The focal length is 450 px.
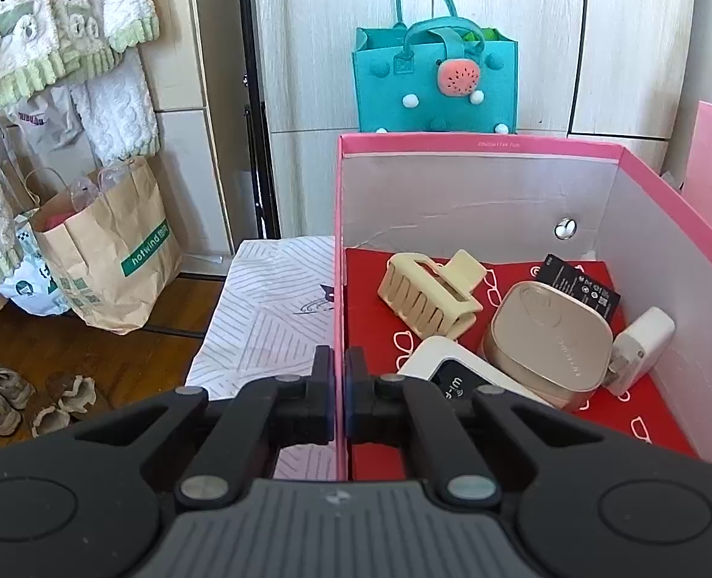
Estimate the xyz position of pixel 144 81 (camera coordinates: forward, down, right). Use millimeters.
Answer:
(916, -488, -503)

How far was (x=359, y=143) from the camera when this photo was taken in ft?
0.891

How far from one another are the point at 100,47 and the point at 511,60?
2.603 ft

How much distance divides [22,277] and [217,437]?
44.44 inches

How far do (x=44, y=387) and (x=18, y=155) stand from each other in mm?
692

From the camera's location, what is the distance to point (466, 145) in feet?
0.909

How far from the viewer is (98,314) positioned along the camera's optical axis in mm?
920

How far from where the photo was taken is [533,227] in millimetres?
315

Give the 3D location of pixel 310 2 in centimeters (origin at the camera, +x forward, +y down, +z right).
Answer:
(76.9, -56.6, -8.6)

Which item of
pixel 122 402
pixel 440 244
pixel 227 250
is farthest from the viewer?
pixel 227 250

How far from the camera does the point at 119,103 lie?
2.919ft

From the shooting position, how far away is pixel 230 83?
1.054 metres

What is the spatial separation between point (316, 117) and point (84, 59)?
1.667 feet

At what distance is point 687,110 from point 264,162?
111.1 cm

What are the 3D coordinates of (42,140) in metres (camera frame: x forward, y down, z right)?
(0.986, -0.392, -0.861)

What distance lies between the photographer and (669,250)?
0.766 ft

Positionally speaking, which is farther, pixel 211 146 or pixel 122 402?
pixel 211 146

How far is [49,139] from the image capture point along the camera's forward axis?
0.994 m

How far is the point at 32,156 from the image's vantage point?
1.053 m

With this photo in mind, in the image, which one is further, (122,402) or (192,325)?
(192,325)

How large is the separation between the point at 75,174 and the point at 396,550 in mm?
1337

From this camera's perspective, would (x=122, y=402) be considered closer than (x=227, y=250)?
Yes

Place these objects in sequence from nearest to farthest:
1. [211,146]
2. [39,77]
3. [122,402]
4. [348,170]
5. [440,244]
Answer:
[348,170]
[440,244]
[39,77]
[122,402]
[211,146]
